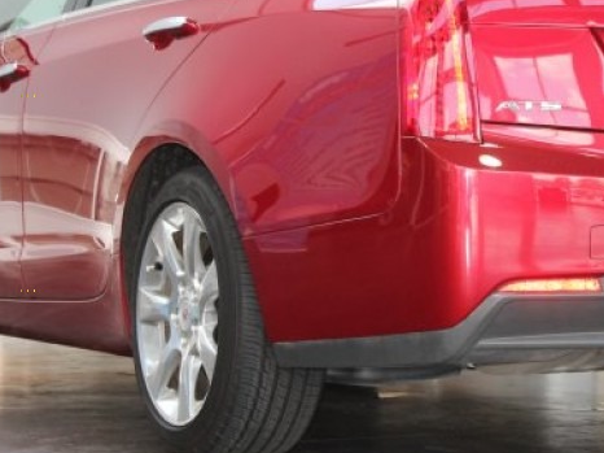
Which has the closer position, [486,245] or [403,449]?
[486,245]

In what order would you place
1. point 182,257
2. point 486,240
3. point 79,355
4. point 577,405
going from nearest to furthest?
point 486,240
point 182,257
point 577,405
point 79,355

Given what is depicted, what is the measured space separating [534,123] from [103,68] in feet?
5.27

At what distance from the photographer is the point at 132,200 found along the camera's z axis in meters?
5.17

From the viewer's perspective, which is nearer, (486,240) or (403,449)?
(486,240)

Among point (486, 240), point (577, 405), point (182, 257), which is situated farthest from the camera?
point (577, 405)

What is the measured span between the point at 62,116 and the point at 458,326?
1.80m

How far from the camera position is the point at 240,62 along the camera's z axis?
4.69 metres

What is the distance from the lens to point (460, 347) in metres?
4.07

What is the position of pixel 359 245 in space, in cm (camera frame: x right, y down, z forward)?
(12, 4, 427)

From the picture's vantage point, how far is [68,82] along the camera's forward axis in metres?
5.55

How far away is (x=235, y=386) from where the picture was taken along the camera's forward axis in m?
4.67

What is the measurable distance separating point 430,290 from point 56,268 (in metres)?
1.75

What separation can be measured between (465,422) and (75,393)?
1358 mm

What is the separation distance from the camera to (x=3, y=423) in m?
5.82

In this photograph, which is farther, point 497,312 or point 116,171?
point 116,171

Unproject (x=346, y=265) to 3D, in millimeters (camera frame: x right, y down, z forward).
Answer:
(92, 80, 4306)

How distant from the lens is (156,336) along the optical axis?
5.11 metres

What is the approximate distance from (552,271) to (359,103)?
540 mm

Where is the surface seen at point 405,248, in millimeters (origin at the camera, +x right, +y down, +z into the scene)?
(203, 44, 4130)

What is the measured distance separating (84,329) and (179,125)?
0.84m

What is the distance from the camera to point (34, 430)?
5665mm

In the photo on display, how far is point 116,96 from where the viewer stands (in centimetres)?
523
